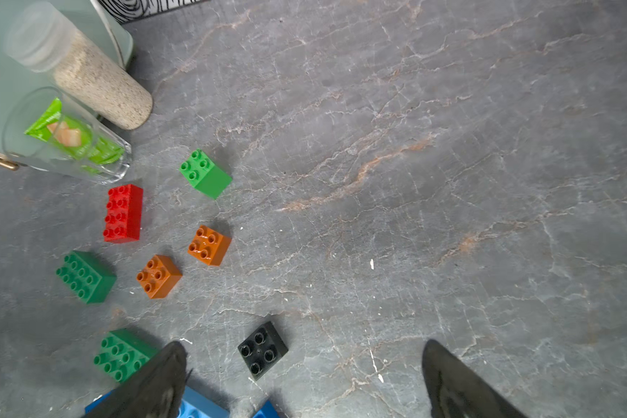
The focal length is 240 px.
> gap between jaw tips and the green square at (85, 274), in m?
0.312 meters
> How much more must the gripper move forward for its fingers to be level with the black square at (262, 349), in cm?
8.0 centimeters
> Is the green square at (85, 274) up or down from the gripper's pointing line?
down
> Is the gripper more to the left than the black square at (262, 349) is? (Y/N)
N
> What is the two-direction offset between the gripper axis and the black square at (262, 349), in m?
0.039 meters left / 0.109 meters down
